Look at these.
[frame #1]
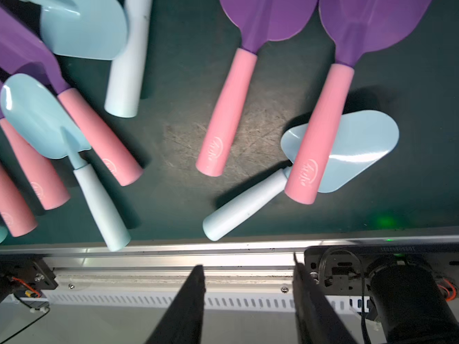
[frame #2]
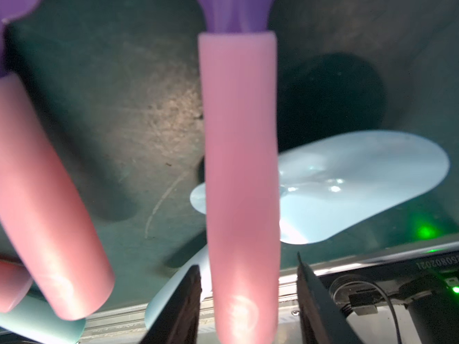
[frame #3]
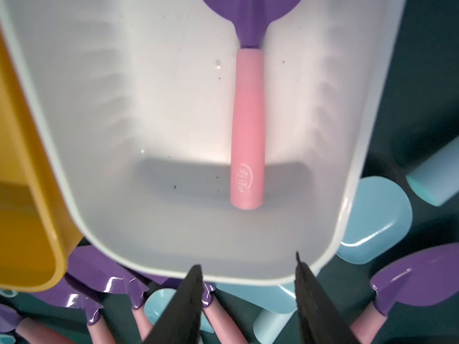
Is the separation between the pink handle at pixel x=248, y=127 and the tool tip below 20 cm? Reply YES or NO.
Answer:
YES.
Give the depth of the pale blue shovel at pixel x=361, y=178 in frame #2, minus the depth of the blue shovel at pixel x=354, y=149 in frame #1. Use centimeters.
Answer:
-11.8
